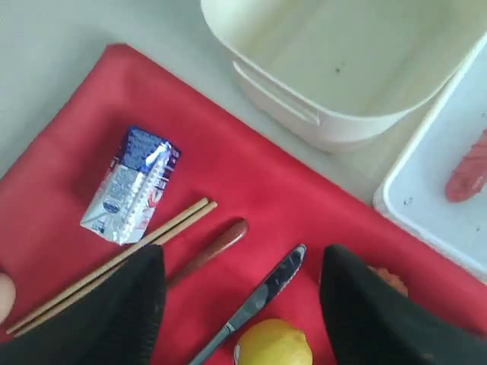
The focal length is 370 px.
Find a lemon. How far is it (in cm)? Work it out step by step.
Position in the image: (271, 342)
Edges: (238, 342), (307, 342)
Apparent size = 307 − 238 = 69 px
Real size ≈ 5.5 cm
Depth = focal length × real size / apparent size = 370 × 5.5 / 69 = 29.5 cm
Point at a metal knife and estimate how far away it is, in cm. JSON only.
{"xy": [283, 274], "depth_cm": 34.4}
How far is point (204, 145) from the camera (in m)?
0.372
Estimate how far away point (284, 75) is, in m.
0.383
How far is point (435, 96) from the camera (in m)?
0.287
